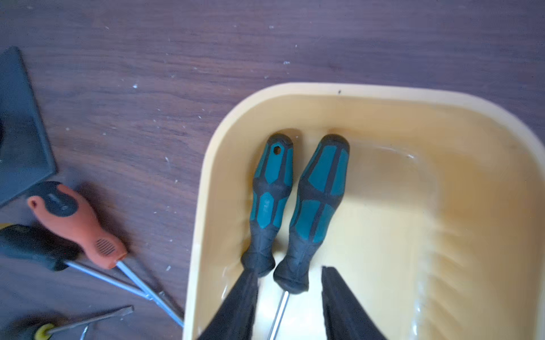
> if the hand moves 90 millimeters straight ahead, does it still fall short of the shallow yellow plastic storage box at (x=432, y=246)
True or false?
False
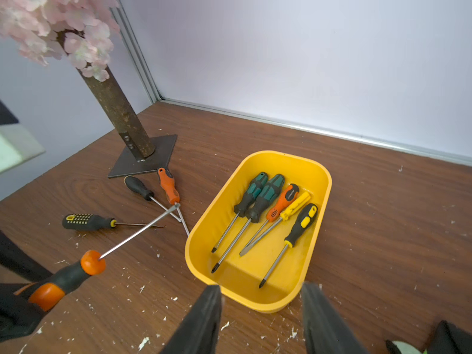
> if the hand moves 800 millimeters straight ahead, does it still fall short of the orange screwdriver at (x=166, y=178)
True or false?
False
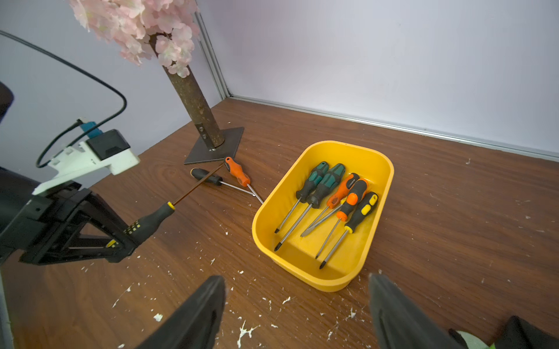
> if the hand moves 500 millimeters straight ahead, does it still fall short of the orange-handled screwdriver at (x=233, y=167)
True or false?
False
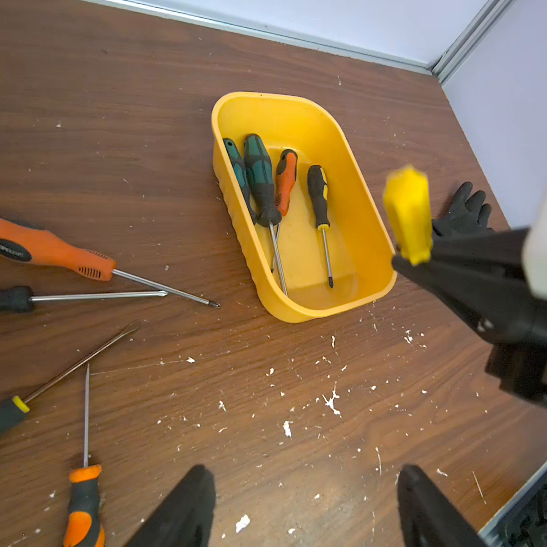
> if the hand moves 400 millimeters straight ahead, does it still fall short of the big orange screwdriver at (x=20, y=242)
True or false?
False
